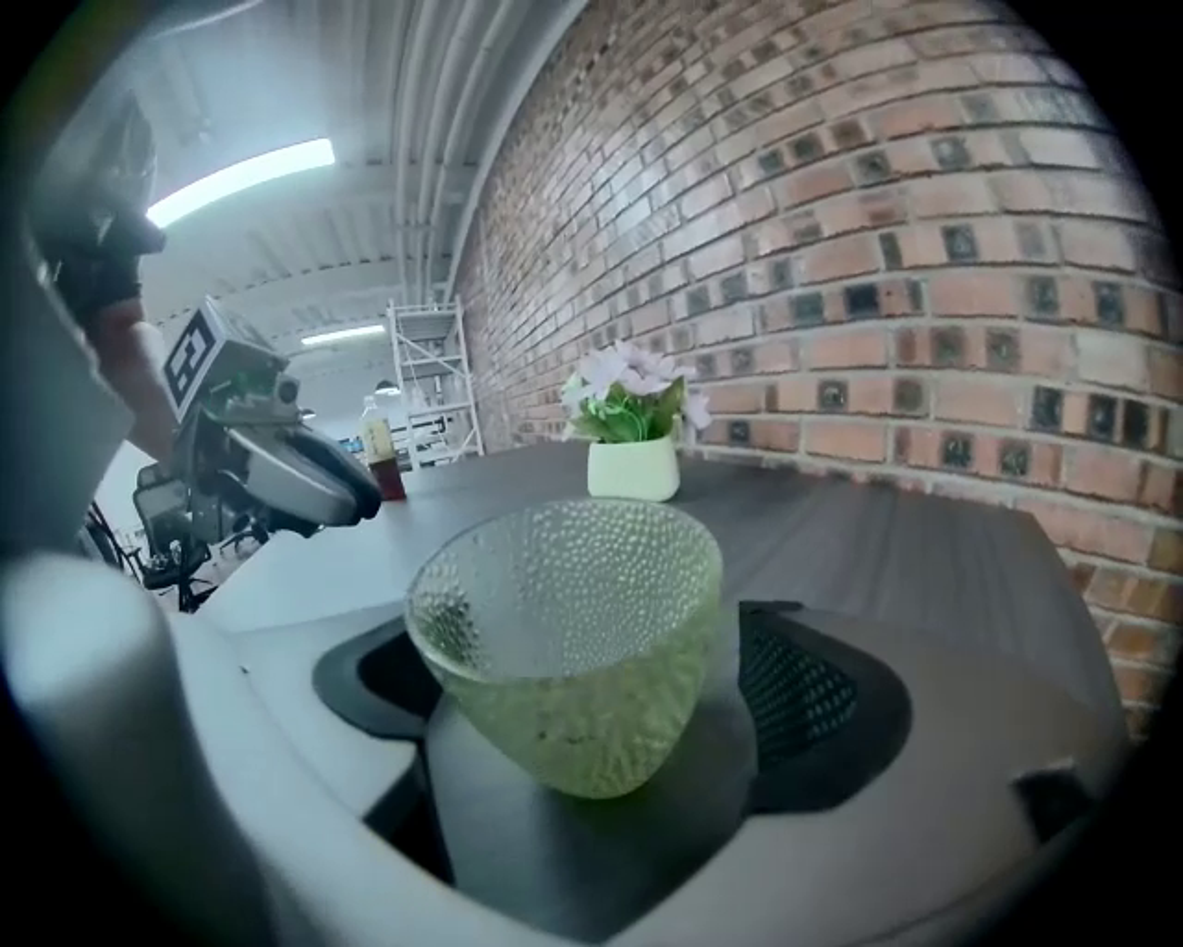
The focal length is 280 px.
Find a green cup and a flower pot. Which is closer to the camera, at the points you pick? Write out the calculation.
Green cup: pixel (564, 622), depth ≈ 10.7 cm
Flower pot: pixel (642, 468), depth ≈ 34.0 cm
Comparison: 10.7 < 34.0
Closer to the camera: green cup
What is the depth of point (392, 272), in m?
2.498
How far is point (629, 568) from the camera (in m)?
0.103
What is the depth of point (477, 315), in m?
1.772
